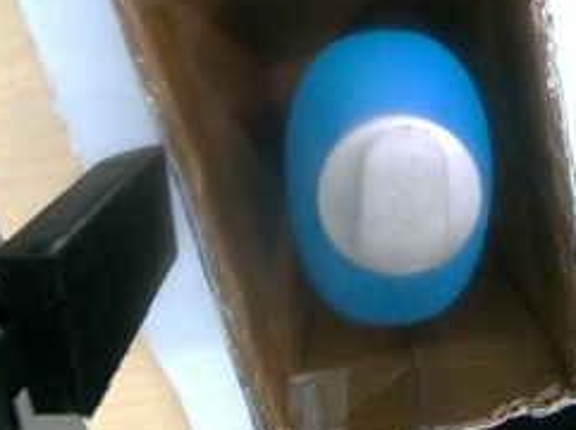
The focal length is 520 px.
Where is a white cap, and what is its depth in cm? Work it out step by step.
Pixel: (400, 175)
Opposite edges: (399, 118), (399, 273)
Size in pixels = 273 - 118 = 155 px
Physical size ≈ 3.1 cm
Distance = focal length * physical size / size in pixels = 520 * 3.1 / 155 = 10.4 cm
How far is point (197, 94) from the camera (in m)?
0.16
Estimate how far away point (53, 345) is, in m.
0.07
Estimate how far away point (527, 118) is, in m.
0.15
